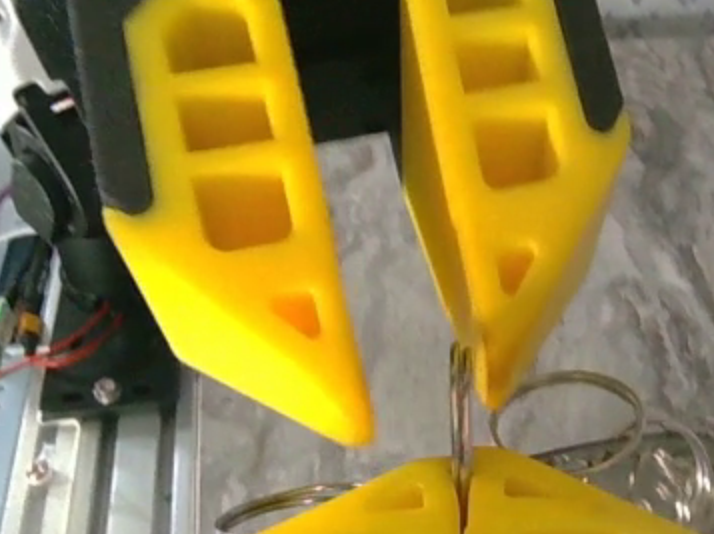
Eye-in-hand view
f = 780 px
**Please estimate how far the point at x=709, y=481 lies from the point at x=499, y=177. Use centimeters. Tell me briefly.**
37.2 cm or so.

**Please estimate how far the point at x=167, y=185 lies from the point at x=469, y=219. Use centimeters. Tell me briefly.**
3.7 cm or so.

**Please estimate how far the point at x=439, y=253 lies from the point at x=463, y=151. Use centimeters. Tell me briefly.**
2.2 cm or so.

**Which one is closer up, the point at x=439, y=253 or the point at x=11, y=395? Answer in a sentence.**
The point at x=439, y=253 sits closer.

